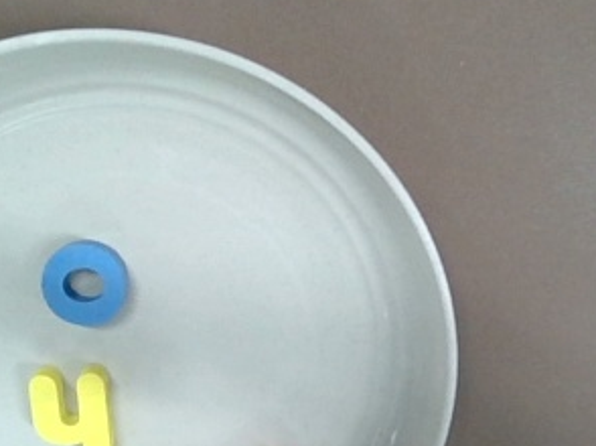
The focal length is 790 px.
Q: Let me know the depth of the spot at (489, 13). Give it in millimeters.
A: 237 millimeters
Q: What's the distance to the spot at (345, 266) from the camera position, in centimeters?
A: 24.0 centimeters
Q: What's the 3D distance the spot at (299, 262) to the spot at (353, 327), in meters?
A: 0.027 meters
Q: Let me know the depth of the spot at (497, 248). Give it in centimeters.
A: 25.0 centimeters
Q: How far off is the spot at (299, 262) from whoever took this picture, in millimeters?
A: 241 millimeters
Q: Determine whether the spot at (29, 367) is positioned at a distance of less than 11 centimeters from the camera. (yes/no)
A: no
